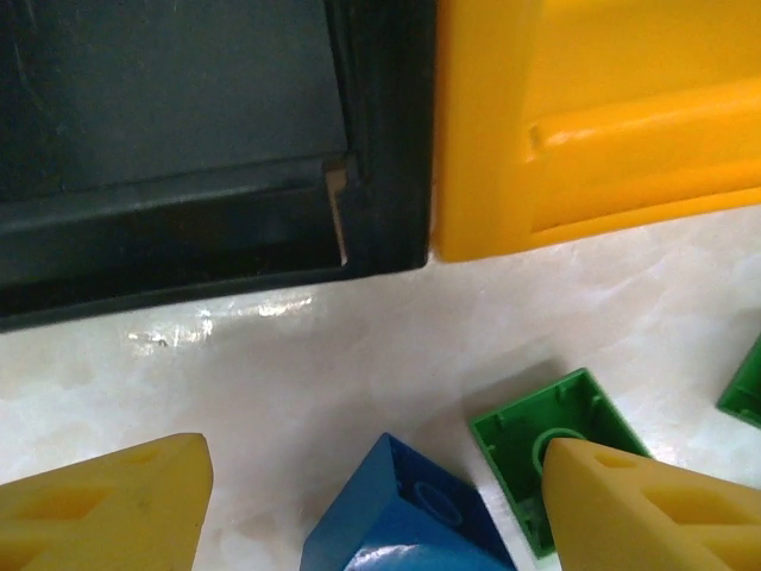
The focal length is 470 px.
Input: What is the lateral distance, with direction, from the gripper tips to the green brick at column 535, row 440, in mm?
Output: right: 37 mm
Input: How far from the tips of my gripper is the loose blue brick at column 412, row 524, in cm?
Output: approx. 1.5 cm
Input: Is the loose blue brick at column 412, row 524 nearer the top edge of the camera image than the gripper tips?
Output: no
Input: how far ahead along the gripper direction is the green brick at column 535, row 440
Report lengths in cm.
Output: approx. 1.3 cm
